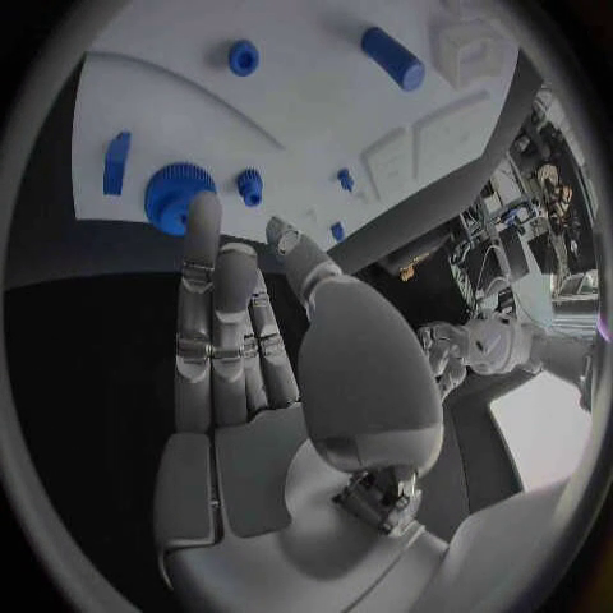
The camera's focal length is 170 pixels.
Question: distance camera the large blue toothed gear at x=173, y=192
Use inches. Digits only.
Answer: 3.6

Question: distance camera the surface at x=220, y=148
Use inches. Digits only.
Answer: 3.7

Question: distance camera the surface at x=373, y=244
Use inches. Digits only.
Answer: 18.1

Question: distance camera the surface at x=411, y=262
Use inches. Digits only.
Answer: 52.1

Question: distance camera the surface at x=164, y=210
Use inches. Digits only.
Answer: 3.6

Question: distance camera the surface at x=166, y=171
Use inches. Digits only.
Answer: 3.3

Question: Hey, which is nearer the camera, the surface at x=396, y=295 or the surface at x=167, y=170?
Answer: surface at x=167, y=170

